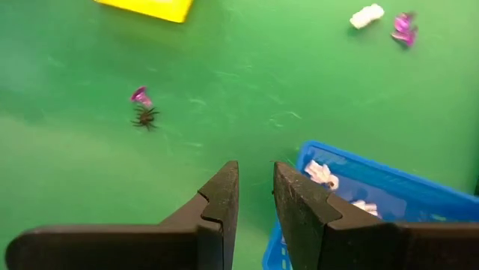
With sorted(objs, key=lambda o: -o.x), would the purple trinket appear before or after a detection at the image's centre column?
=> before
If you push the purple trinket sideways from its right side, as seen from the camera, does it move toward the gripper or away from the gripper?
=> toward the gripper
